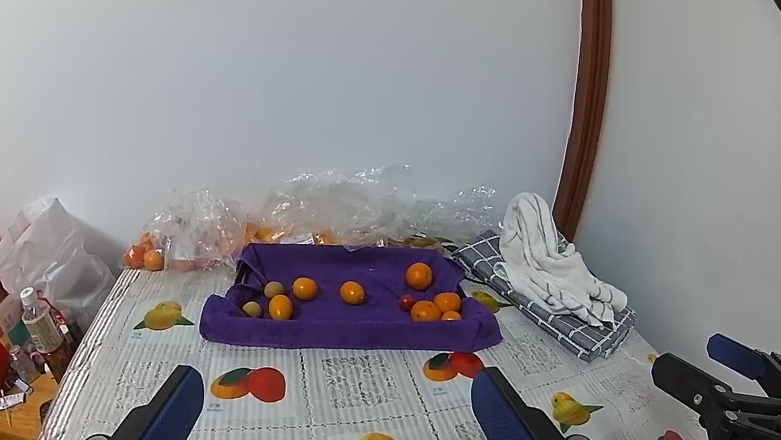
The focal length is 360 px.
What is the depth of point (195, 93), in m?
0.535
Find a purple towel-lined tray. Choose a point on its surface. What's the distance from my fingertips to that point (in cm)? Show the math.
Where the fingertips would meet: at (337, 364), depth ≈ 13.1 cm
Purple towel-lined tray: at (322, 323), depth ≈ 41.8 cm
Forward = object depth - fingertip depth = 41.8 - 13.1 = 28.7 cm
Right of the fingertips ≈ -1.9 cm
Down from the fingertips ≈ 2.6 cm
Distance = sqrt(forward^2 + right^2 + down^2) = sqrt(28.7^2 + (-1.9)^2 + 2.6^2) = 28.9 cm
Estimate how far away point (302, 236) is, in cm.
61.7
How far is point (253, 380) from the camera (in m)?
0.377
